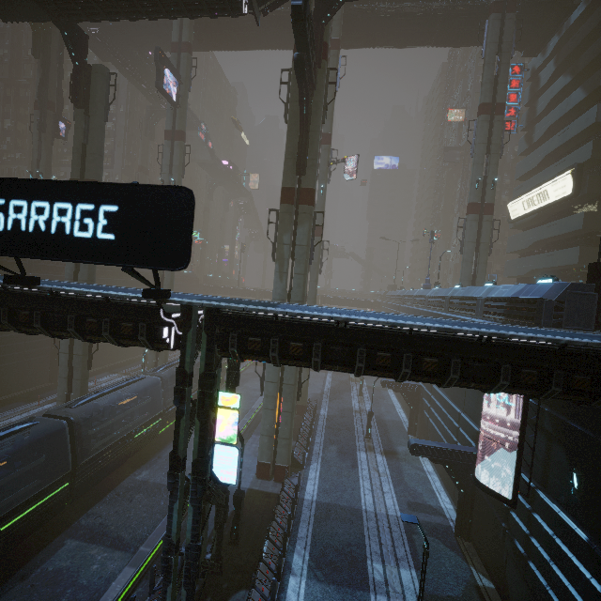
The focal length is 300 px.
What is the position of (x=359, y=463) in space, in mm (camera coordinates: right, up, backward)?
(4474, -12419, -22906)

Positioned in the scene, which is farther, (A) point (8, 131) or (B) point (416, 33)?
(A) point (8, 131)

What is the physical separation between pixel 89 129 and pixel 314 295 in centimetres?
2183

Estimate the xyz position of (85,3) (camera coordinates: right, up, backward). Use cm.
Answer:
(-1227, 1700, -1719)

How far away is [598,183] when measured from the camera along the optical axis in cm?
2550

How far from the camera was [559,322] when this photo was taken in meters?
12.9

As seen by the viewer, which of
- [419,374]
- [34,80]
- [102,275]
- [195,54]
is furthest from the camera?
[195,54]

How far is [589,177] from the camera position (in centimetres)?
2559

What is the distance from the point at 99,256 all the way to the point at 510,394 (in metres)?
17.0

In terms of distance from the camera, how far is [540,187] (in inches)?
1206

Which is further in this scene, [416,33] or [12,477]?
[416,33]

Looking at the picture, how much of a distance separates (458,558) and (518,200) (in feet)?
116

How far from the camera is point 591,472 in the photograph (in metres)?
9.54

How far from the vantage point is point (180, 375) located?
1026cm

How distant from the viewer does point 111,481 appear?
2005 cm

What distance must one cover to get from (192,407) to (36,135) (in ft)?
134

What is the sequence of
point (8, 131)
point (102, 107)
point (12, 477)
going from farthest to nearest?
point (8, 131)
point (102, 107)
point (12, 477)

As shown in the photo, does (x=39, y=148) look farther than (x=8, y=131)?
No

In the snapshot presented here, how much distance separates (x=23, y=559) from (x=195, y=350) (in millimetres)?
14180

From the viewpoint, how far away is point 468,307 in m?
20.5

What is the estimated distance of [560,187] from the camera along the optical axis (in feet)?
92.4

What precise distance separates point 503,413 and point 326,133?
27.3m

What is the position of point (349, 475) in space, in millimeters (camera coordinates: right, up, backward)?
(3486, -12385, -21250)
